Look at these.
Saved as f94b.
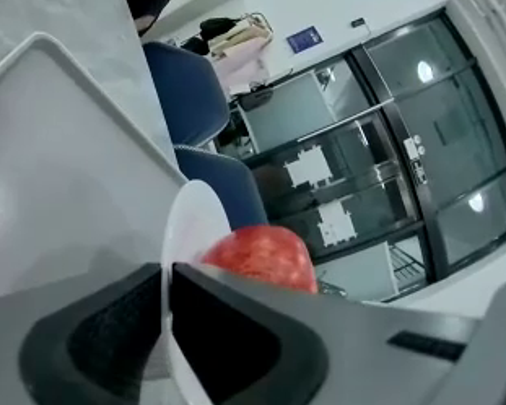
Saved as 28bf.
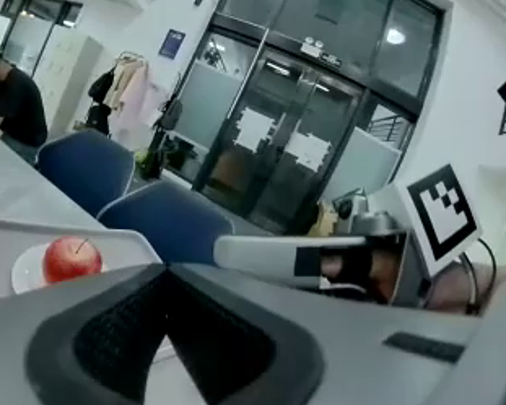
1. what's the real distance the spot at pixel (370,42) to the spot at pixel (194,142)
3.14 meters
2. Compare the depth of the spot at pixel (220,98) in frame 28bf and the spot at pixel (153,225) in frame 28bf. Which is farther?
The spot at pixel (220,98) in frame 28bf
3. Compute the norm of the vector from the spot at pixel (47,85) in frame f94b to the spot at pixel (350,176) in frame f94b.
3.75 meters
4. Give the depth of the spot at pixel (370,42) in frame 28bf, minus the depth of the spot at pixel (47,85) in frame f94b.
3.21 meters
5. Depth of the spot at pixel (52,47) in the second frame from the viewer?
2.54 meters
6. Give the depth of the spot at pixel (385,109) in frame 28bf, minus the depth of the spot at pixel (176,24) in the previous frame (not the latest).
0.49 meters
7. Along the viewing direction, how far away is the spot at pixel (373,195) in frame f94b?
3.55 meters
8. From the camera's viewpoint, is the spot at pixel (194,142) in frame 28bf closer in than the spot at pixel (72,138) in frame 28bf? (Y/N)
N
